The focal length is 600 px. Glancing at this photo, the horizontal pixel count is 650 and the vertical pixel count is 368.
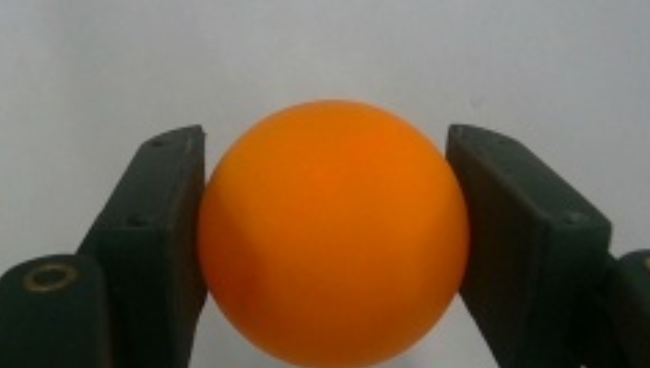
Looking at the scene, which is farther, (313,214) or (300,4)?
(300,4)

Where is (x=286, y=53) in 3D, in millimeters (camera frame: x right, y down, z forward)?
(-12, -41, 189)

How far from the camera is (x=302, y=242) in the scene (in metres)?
0.085

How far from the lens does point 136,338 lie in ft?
0.258

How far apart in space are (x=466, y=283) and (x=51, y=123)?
0.146 meters

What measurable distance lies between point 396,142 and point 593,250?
3.1 centimetres

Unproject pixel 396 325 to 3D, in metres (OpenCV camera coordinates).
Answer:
(0.010, 0.021, 0.089)

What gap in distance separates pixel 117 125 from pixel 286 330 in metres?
0.122

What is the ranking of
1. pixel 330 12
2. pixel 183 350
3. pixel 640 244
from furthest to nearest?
pixel 330 12
pixel 640 244
pixel 183 350

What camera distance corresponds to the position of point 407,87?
0.184 meters

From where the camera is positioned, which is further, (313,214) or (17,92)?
(17,92)

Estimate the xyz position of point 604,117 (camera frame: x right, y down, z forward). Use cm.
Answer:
(8.0, -1.9, 17.8)

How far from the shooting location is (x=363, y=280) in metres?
0.086

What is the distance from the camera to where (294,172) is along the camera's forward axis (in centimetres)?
8.8

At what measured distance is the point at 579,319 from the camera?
8.1 cm

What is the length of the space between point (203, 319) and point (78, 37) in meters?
0.102

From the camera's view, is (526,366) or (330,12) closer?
(526,366)

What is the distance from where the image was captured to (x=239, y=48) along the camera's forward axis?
0.190 m

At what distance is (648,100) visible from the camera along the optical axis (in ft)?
0.587

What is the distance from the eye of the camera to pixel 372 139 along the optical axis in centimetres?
9.2

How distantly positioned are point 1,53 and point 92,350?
0.562 feet

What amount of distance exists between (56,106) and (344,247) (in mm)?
142

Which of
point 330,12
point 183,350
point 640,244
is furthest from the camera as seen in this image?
point 330,12
